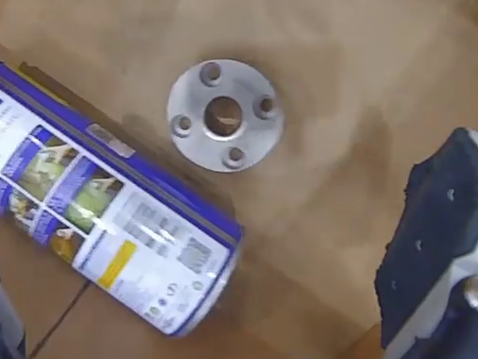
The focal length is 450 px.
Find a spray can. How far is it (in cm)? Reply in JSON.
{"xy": [79, 187], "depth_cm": 20.3}
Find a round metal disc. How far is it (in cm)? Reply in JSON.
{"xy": [225, 113], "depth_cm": 22.4}
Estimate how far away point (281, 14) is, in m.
0.220
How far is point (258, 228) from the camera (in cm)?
24.9
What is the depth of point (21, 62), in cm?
26.1
